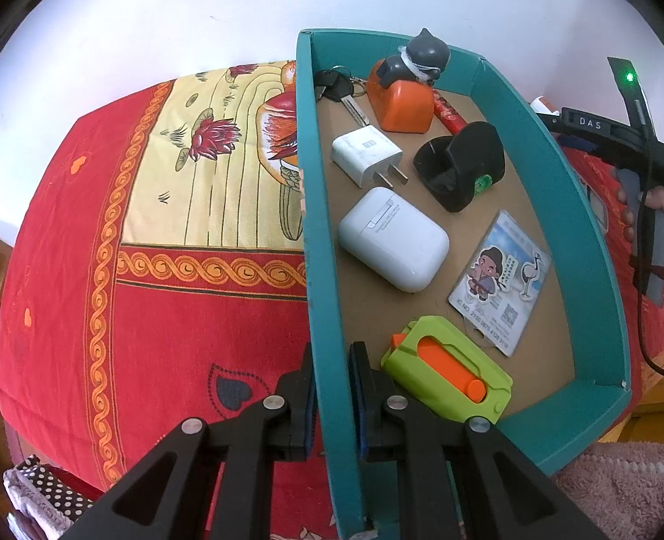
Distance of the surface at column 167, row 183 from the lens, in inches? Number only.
6.4
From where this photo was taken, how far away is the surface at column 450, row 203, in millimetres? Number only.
155
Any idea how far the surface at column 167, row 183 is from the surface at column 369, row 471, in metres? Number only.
0.221
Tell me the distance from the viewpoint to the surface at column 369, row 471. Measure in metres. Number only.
0.104
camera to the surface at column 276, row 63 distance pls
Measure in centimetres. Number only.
22.4
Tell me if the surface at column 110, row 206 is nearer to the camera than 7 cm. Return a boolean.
False
